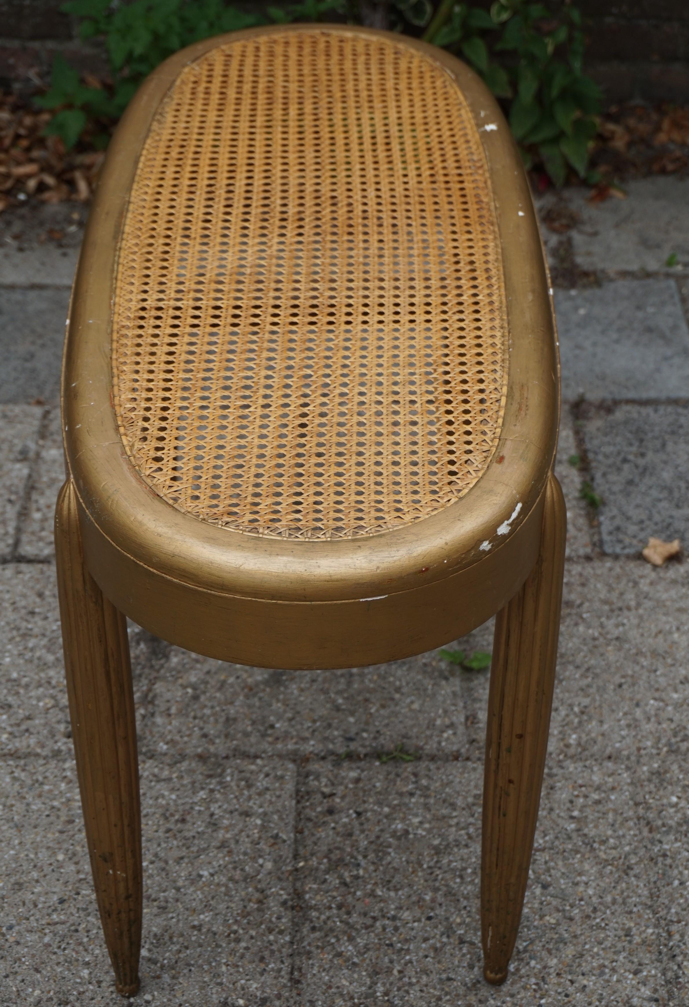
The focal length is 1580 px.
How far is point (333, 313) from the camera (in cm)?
121.2
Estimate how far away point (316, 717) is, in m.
1.532
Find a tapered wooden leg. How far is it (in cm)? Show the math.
Location: (104, 743)
Edges: (67, 481), (132, 993)
Apparent size = sqrt((132 - 67)^2 + (993 - 481)^2) = 516 px
Actual size: about 39.6 cm
Depth = focal length * actual size / apparent size = 1580 * 39.6 / 516 = 121.3 cm
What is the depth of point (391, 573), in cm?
103.5
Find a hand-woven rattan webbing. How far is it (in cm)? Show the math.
Location: (310, 291)
Edges: (306, 537), (314, 33)
Apparent size = sqrt((314 - 306)^2 + (537 - 33)^2) = 504 px
Actual size: about 39.0 cm
Depth = focal length * actual size / apparent size = 1580 * 39.0 / 504 = 122.3 cm
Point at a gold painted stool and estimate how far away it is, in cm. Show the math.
Location: (309, 413)
Edges: (133, 991), (316, 32)
Apparent size = sqrt((316 - 133)^2 + (991 - 32)^2) = 976 px
Actual size: about 73.5 cm
Depth = focal length * actual size / apparent size = 1580 * 73.5 / 976 = 119.0 cm
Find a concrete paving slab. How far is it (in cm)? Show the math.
Location: (303, 708)
Edges: (152, 708), (460, 708)
Apparent size = 460 - 152 = 308 px
Actual size: about 30.1 cm
Depth = focal length * actual size / apparent size = 1580 * 30.1 / 308 = 154.4 cm
